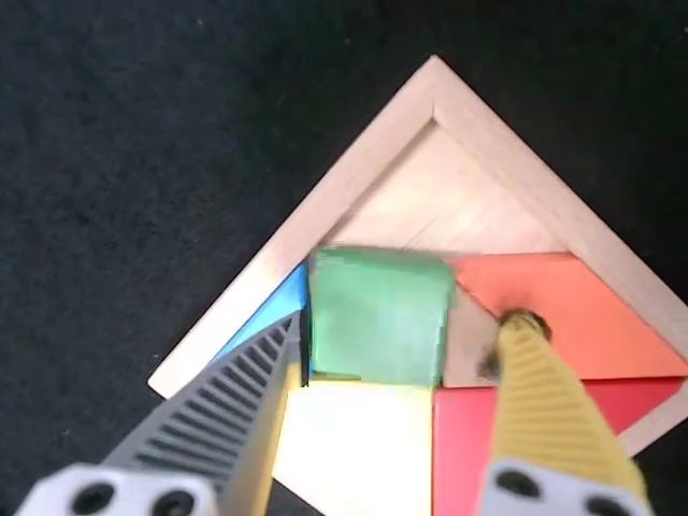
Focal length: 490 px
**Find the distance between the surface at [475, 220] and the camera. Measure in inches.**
4.9 in

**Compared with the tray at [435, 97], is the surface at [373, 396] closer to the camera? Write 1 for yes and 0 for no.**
0

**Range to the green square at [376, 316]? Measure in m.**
0.128 m

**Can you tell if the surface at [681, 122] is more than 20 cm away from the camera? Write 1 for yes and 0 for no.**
0

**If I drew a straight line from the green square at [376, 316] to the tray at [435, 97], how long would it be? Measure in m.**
0.056 m

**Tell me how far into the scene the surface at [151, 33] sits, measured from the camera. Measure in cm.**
11.3 cm

